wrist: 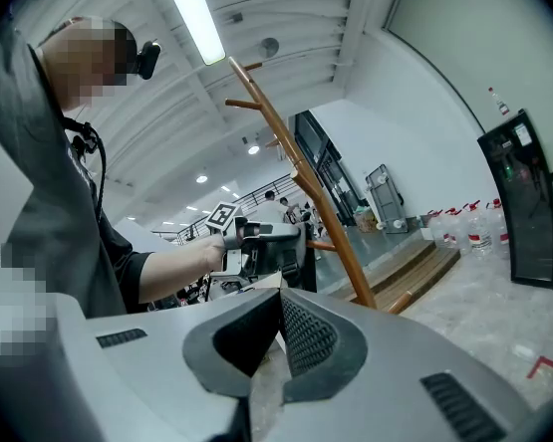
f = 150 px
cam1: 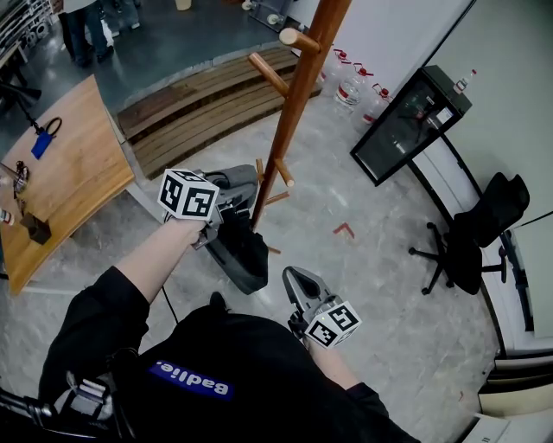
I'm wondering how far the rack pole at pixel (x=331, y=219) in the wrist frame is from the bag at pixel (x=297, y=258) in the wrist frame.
Just about 0.10 m.

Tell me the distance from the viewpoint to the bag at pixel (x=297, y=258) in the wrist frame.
I'd estimate 0.27 m.

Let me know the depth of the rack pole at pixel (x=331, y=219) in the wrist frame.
0.29 m, roughly.

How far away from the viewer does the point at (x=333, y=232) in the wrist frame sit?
Somewhere near 0.29 m.

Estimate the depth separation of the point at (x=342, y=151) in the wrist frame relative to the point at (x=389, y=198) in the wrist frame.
0.81 m more distance.

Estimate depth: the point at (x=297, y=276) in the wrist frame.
The depth is 0.26 m.

